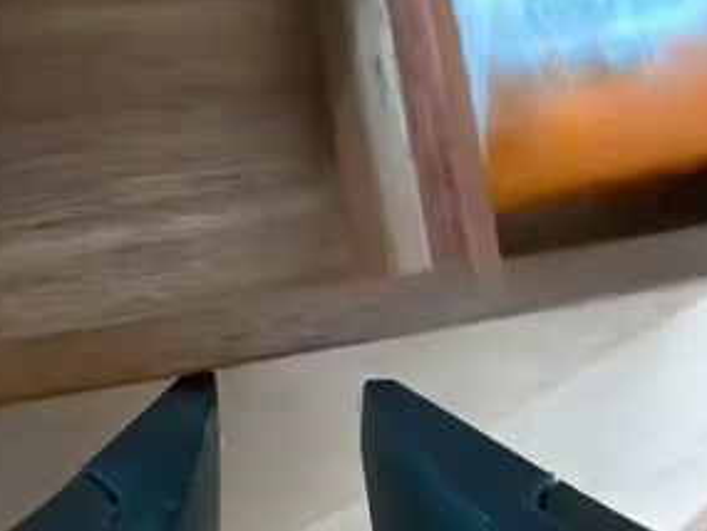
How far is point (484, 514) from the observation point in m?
0.07

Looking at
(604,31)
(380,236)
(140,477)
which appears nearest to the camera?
(140,477)

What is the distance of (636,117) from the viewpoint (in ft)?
0.43

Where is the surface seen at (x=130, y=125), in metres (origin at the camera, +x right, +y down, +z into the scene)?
(-0.038, -0.024, 0.134)

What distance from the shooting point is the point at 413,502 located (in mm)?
87

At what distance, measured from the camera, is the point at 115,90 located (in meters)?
0.13

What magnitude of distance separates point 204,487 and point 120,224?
0.06 m

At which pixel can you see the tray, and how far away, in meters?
[97,140], 0.132 meters

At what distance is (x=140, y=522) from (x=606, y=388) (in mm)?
135

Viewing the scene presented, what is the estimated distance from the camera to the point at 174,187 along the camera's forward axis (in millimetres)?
135

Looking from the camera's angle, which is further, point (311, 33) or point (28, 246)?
point (311, 33)

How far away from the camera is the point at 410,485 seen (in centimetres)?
8.7

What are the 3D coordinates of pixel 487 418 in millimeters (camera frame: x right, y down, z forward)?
(26, 31, 168)

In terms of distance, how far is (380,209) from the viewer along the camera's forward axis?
144 mm

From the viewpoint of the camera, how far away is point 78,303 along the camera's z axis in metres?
0.13

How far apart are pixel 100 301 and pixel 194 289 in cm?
1.6

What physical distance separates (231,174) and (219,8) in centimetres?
3.0

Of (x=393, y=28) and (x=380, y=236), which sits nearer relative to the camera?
(x=393, y=28)
